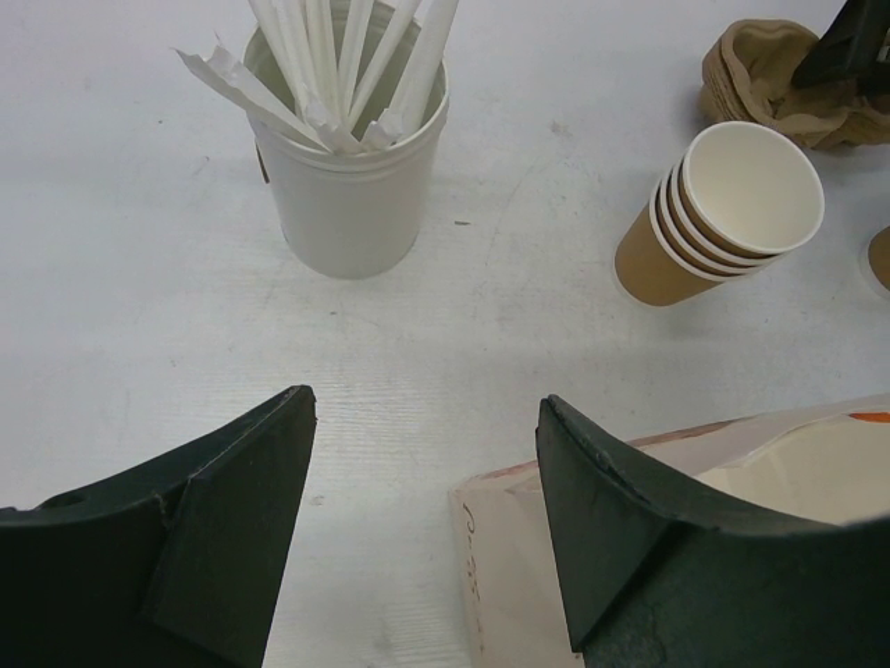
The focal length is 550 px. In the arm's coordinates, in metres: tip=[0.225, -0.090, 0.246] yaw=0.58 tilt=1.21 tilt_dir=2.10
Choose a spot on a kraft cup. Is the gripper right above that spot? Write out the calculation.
Kraft cup: at (753, 195)
Going straight down, the gripper lands at: (386, 473)
Gap right in the image ≈ 0.215 m
Gap up in the image ≈ 0.165 m
Image right, in the arm's axes = (cos(yaw), sin(yaw)) = (cos(0.58), sin(0.58)) = (0.836, 0.548)
Image up, in the arm's axes = (-sin(yaw), cos(yaw)) = (-0.548, 0.836)
Move = gap right × image right + gap up × image up = 0.215 × (0.836, 0.548) + 0.165 × (-0.548, 0.836) = (0.089, 0.256) m
New position = tip + move = (0.225, -0.090) + (0.089, 0.256) = (0.314, 0.166) m
Length of the move = √(0.089² + 0.256²) = 0.271 m
Lined up (within 0.02 m)? 0.271 ≥ 0.02, so no
